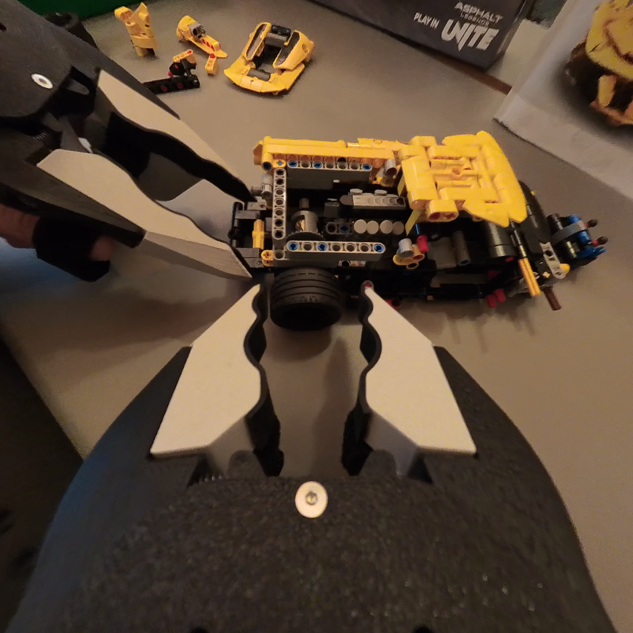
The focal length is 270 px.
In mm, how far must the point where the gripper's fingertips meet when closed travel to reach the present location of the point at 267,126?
204

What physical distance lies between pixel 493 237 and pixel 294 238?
0.113 meters

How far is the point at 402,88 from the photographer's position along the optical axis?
290mm

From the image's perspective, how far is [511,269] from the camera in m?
0.160

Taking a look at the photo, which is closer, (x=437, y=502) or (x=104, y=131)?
(x=437, y=502)

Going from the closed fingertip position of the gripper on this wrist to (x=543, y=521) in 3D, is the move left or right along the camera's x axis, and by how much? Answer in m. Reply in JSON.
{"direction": "right", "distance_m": 0.043}

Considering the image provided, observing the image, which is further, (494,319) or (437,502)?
(494,319)

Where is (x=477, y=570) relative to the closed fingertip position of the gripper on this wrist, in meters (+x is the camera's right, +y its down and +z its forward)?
(0.026, 0.055, -0.111)

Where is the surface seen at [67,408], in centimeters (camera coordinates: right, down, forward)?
(-14.5, 5.4, 15.4)

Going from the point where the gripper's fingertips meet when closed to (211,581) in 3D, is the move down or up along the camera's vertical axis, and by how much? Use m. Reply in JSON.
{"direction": "down", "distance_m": 0.055}

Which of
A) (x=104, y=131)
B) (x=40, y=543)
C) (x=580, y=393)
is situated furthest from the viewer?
(x=580, y=393)

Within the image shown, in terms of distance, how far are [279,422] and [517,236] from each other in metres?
0.176

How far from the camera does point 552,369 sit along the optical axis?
17.6cm

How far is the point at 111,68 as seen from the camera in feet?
0.462

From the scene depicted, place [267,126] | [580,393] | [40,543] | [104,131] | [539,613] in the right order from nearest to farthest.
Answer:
[539,613] < [40,543] < [104,131] < [580,393] < [267,126]

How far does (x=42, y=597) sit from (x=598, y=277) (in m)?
0.317

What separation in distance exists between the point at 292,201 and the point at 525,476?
17.7cm

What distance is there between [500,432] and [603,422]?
6.66 inches

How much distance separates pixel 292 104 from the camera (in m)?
0.272

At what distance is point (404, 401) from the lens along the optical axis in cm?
7.3

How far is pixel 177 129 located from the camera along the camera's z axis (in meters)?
0.159

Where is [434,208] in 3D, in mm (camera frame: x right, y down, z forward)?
(58, -53, 130)

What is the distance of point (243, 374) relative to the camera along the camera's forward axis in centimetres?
8.1

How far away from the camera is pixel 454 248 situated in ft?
0.526

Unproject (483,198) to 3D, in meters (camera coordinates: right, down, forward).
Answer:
(0.086, -0.061, 0.137)

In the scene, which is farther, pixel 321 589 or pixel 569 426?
pixel 569 426

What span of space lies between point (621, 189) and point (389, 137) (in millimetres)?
213
